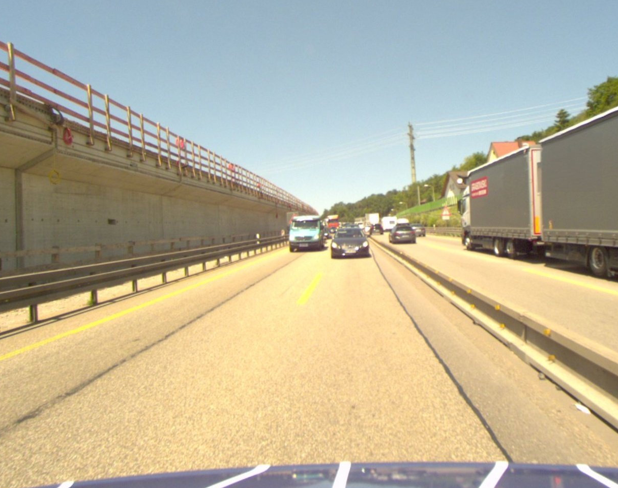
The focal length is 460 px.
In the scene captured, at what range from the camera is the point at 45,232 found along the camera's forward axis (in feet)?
49.2

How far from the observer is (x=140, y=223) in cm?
2127

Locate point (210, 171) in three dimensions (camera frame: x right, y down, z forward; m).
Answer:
(-5.71, -4.38, 28.08)

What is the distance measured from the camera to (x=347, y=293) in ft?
37.5

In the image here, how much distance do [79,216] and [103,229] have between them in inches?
59.4

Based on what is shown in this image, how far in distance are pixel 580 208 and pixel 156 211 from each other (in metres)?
18.5

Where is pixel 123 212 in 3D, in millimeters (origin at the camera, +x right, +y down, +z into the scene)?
(-7579, -1309, 19907)

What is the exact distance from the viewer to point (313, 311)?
926 centimetres

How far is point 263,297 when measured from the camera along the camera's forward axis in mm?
11340

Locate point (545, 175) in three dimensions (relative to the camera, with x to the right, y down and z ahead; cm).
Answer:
(734, -211, 1370)

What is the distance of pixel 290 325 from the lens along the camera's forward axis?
8.09m

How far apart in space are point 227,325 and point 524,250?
39.5 ft

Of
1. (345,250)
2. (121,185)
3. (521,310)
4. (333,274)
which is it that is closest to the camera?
(521,310)

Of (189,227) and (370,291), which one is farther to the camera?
(189,227)

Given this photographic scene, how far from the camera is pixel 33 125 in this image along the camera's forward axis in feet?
43.2

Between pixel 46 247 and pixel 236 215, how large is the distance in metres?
23.7

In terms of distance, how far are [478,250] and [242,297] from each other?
47.3 ft

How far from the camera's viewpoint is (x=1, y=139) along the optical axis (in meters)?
12.0

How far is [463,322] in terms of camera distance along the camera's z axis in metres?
7.65

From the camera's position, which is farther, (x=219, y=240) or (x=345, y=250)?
(x=219, y=240)

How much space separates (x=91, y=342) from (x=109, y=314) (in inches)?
107

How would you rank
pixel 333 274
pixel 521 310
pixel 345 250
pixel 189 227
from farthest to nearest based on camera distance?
pixel 189 227 > pixel 345 250 > pixel 333 274 > pixel 521 310
